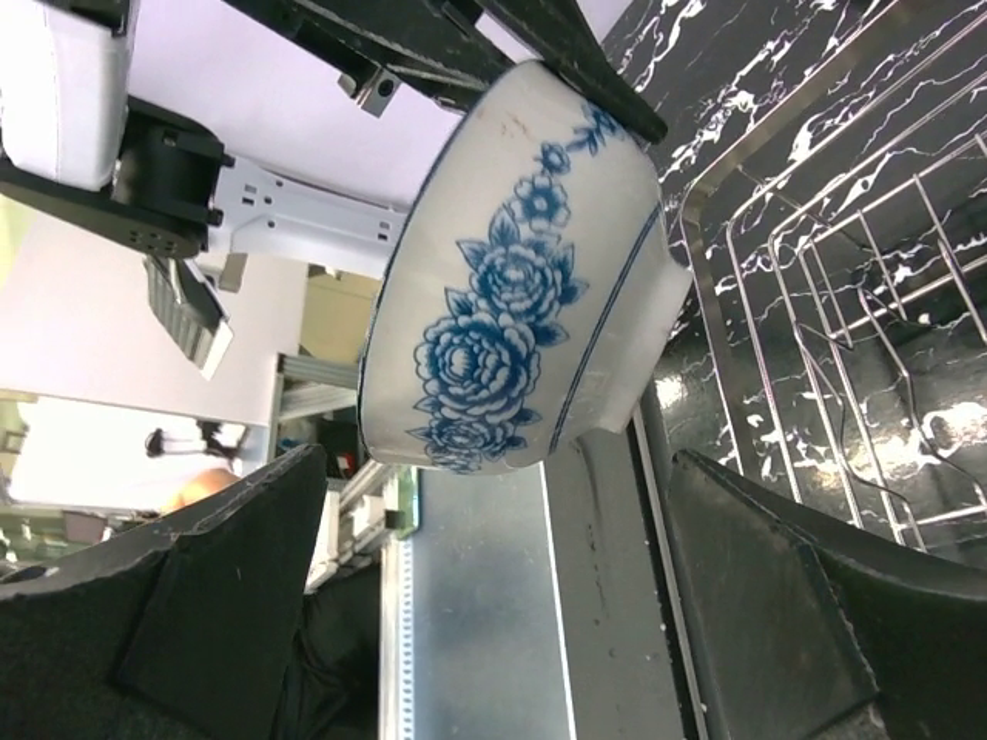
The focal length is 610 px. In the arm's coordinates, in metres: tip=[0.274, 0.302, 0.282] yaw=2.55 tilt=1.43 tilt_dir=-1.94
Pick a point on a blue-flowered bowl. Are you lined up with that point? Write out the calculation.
Blue-flowered bowl: pixel (535, 289)
Going straight down, the gripper lands at: (492, 455)
Gap right in the image ≈ 0.039 m
Gap up in the image ≈ 0.021 m
Image right, in the arm's axes = (cos(yaw), sin(yaw)) = (cos(2.55), sin(2.55)) = (-0.830, 0.558)
Image up, in the arm's axes = (-sin(yaw), cos(yaw)) = (-0.558, -0.830)
Move = gap right × image right + gap up × image up = 0.039 × (-0.830, 0.558) + 0.021 × (-0.558, -0.830) = (-0.044, 0.004) m
Goal = tip + move = (0.274, 0.302) + (-0.044, 0.004) = (0.230, 0.306) m
Distance to move = √((-0.044)² + 0.004²) = 0.044 m
Lined up (within 0.02 m)? 0.044 ≥ 0.02, so no
